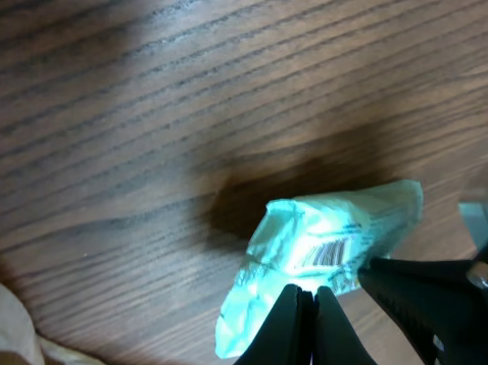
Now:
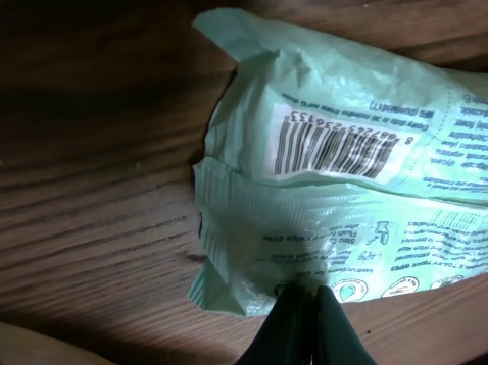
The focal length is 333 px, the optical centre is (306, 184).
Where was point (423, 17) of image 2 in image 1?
[279, 159]
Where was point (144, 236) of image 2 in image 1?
[150, 285]
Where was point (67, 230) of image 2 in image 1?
[111, 286]
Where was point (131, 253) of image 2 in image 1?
[143, 297]
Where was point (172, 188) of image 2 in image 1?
[165, 256]
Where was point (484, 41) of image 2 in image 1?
[316, 161]
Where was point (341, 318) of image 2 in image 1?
on the gripper
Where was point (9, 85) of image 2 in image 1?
[96, 219]
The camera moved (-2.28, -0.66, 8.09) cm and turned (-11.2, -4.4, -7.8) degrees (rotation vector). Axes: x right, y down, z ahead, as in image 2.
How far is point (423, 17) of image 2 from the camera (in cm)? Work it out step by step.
Match in image 1: (279, 159)
Lens distortion: small
Corrected for the turn = (279, 159) rotated by (11.2, 4.4, 7.8) degrees = (312, 90)
Shift in x = 312 − 423 = -111 px
Pixels from centre = 312 − 306 = 6 px
Depth = (focal length × move right − pixels from centre × move ahead) / shift = (333 × (-2.28) − 6 × 8.09) / (-111) = (-759.24 − 48.54) / (-111) = -807.78 / (-111) = 7.3 cm
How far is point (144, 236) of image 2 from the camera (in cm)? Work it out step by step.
Match in image 1: (150, 285)
Lens distortion: small
Corrected for the turn = (150, 285) rotated by (11.2, 4.4, 7.8) degrees = (177, 196)
Shift in y = 196 − 236 = -40 px
Pixels from centre = 196 − 184 = 12 px
Depth = (focal length × move down − pixels from centre × move ahead) / shift = (333 × (-0.66) − 12 × 8.09) / (-40) = (-219.78 − 97.08) / (-40) = -316.86 / (-40) = 7.9 cm
